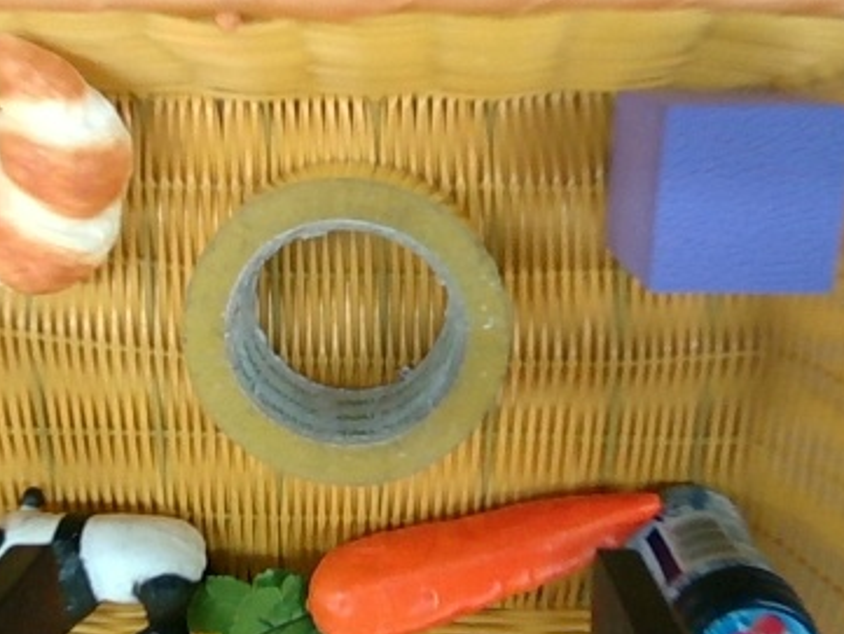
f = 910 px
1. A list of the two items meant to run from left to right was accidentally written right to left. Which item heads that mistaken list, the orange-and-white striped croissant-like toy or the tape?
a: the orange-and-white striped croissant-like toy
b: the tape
b
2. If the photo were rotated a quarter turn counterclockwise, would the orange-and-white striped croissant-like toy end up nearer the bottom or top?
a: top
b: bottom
b
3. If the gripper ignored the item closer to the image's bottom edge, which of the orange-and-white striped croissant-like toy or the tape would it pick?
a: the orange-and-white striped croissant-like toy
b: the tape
a
